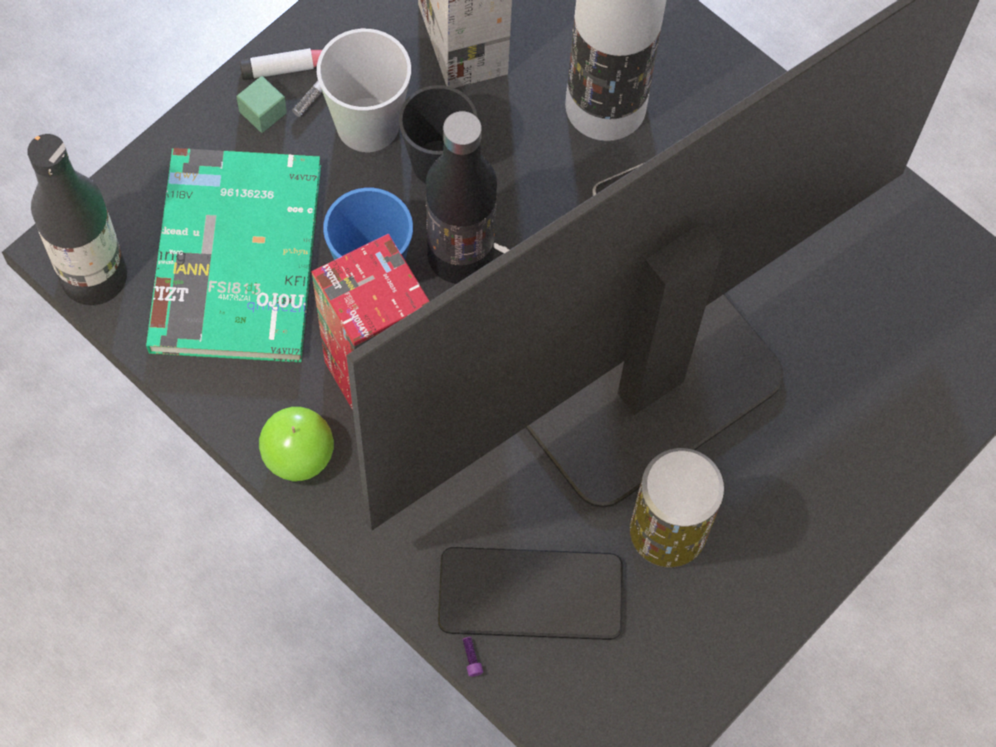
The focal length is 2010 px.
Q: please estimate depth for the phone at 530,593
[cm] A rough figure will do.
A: 169 cm or so.
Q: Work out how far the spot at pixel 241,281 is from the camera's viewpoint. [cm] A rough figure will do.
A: Looks like 178 cm.
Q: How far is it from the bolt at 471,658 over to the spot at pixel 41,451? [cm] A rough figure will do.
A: Approximately 117 cm.
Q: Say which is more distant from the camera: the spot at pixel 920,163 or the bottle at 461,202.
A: The spot at pixel 920,163, by depth.
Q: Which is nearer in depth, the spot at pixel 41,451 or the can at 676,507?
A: The can at 676,507 is nearer the lens.
